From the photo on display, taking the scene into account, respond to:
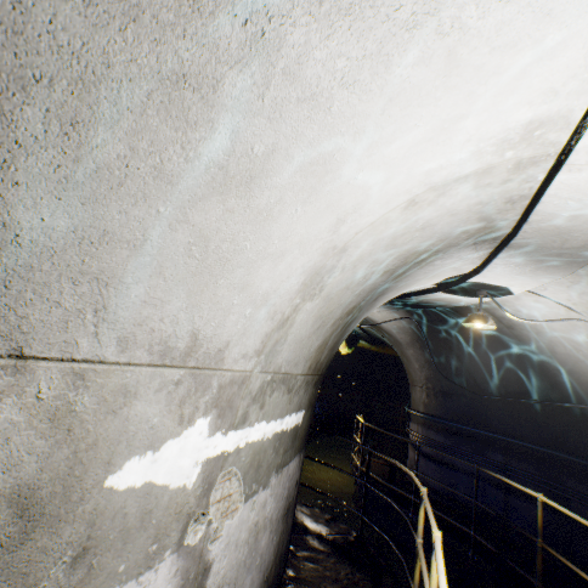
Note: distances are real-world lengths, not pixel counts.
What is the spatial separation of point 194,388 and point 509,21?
6.83ft

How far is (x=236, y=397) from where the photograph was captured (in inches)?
99.2

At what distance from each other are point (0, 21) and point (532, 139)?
2.49m

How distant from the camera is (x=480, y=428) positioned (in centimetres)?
799

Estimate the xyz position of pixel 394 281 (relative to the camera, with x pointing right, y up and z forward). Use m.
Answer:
(1.12, 0.16, 4.37)

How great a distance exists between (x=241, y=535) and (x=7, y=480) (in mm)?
2306

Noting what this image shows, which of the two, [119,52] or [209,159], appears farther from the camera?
[209,159]

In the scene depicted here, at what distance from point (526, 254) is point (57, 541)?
4.17 metres

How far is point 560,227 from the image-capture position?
315 centimetres

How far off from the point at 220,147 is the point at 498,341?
7.31 meters

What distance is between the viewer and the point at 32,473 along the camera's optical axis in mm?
1239

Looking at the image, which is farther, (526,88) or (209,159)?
(526,88)

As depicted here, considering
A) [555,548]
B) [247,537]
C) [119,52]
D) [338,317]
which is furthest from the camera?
[555,548]

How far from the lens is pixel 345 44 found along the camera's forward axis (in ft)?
4.02

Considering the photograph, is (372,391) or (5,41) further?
(372,391)

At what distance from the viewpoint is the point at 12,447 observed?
1154mm

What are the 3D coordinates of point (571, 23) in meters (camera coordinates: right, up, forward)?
(1.09, 1.06, 1.46)

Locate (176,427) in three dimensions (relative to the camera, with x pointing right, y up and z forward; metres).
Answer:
(-0.58, -0.64, 1.95)

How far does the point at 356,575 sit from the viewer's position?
4.95 meters

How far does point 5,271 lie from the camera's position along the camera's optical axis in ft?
3.10

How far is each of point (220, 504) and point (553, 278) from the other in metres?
4.22

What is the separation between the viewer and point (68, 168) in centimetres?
93

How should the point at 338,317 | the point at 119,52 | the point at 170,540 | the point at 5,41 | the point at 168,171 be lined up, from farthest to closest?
the point at 338,317 > the point at 170,540 > the point at 168,171 > the point at 119,52 > the point at 5,41
